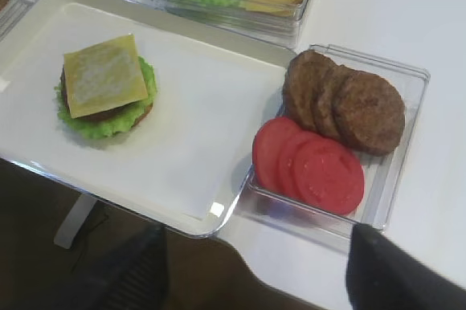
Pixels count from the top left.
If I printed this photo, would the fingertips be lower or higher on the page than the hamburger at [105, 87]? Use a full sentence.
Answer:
In the photo, the fingertips appear lower than the hamburger at [105, 87].
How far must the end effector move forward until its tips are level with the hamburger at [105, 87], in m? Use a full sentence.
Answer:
In the pointing direction, the distance still to close between the jaws and the hamburger at [105, 87] is 0.33 m.
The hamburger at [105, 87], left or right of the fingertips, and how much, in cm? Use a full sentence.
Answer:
The side-to-side move that centers the gripper on the hamburger at [105, 87] is 16 cm to the left.
